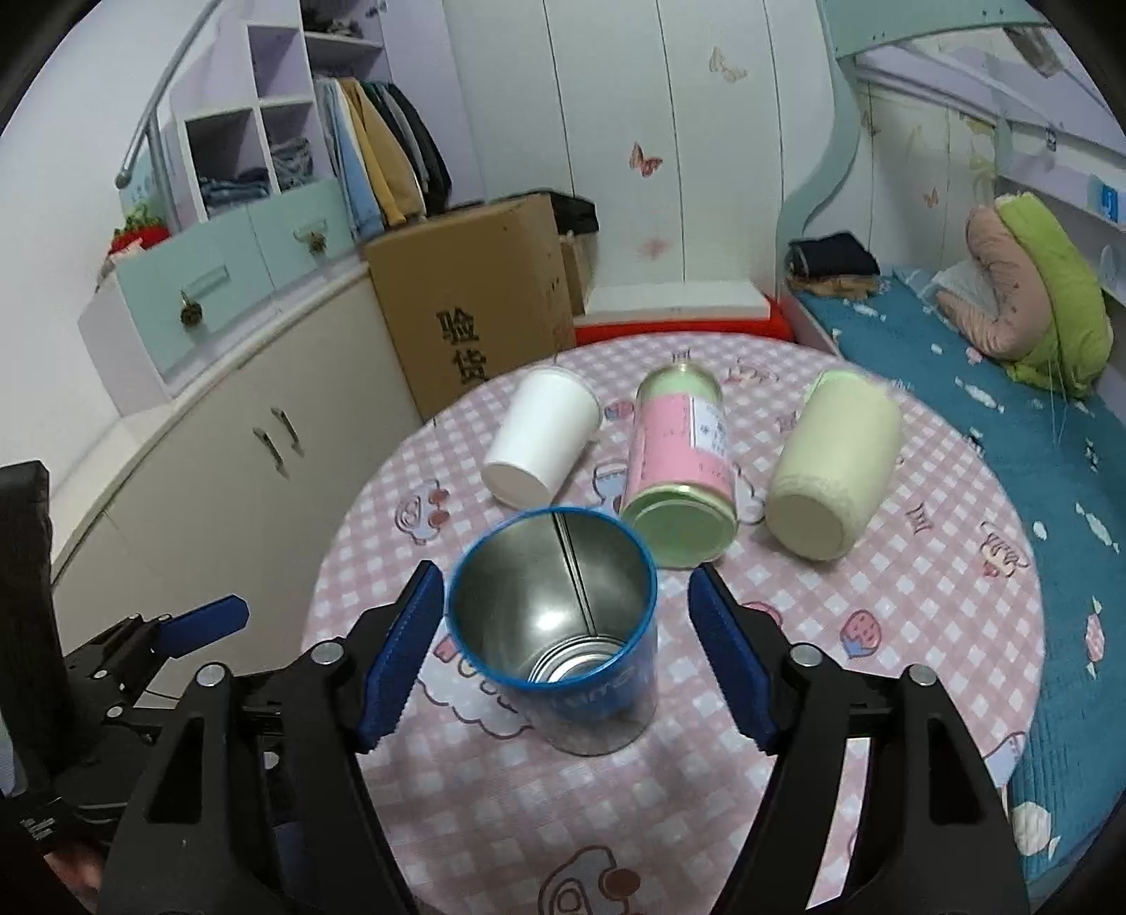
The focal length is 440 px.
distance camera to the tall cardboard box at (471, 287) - 993 millimetres.
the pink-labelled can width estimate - 61 millimetres.
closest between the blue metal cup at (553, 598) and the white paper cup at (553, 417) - The blue metal cup.
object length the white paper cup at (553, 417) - 107 millimetres.
